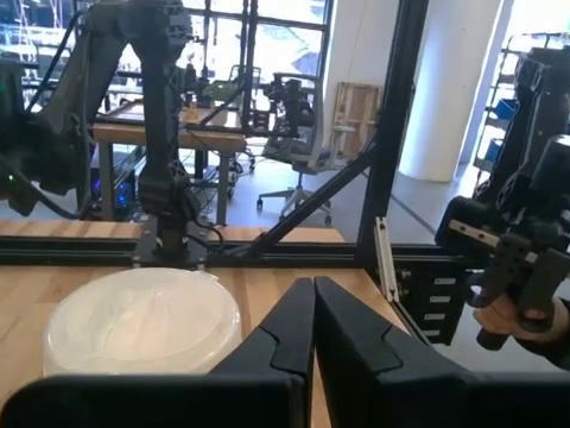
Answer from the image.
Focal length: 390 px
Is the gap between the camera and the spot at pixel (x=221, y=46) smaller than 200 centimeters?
no
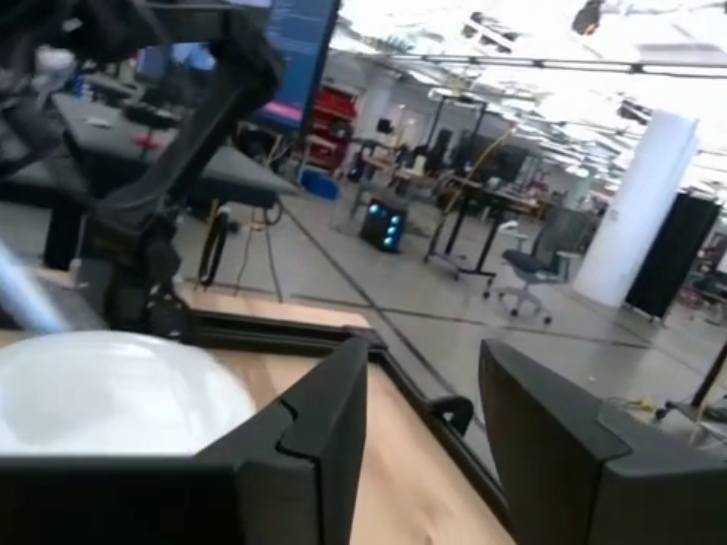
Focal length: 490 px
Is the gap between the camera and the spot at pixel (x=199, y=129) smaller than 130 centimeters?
yes
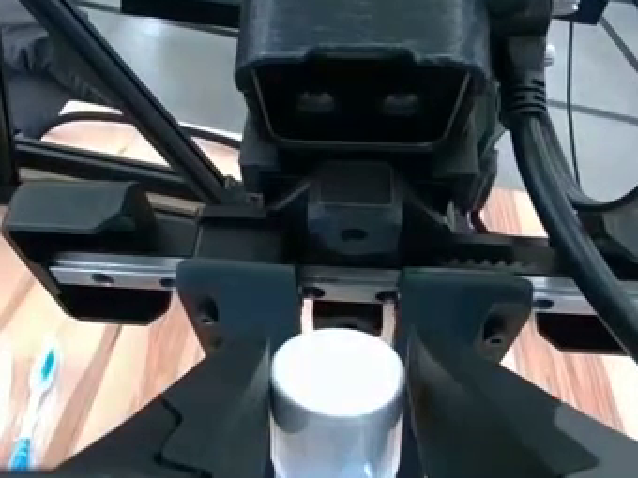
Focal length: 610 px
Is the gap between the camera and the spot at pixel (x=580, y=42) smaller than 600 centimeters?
yes
